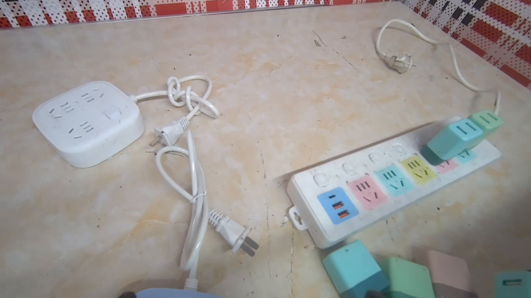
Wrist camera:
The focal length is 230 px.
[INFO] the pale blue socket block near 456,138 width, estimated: 1.3 inches
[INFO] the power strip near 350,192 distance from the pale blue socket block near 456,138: 5.3 inches
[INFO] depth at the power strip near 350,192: 9.9 inches
